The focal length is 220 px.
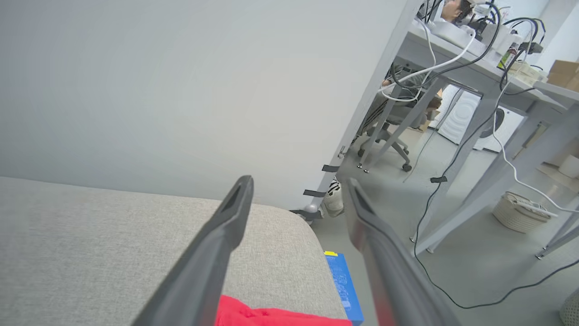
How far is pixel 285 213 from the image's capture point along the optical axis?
1.598 feet

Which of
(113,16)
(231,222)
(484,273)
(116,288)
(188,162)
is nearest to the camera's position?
(231,222)

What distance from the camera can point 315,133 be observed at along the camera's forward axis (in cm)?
55.0

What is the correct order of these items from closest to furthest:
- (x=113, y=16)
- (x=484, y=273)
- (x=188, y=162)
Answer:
(x=113, y=16) → (x=188, y=162) → (x=484, y=273)

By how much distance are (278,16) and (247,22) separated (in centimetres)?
5.8

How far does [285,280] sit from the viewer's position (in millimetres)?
330

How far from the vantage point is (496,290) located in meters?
1.206

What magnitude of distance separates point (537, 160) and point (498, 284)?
89.6 cm

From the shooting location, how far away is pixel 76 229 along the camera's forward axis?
28.4 cm

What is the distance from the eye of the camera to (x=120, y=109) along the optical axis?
45.5 centimetres

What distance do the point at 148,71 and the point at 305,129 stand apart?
1.133 feet

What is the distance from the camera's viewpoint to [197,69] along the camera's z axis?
434mm

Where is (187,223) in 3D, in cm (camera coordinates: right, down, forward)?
(-16.1, 9.7, 35.5)

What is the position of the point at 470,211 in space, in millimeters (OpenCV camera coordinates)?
(787, 210, 938)

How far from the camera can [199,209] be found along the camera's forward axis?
397 millimetres

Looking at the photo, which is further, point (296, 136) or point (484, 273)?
point (484, 273)

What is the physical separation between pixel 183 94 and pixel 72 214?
27.8 centimetres

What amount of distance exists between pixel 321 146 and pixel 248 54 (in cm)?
27.5

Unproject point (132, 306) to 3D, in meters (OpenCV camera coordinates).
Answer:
(-0.167, 0.155, 0.232)

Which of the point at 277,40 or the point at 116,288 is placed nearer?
the point at 116,288

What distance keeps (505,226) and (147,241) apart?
242.1cm

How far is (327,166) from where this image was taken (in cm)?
61.4

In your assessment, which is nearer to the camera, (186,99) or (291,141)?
(186,99)
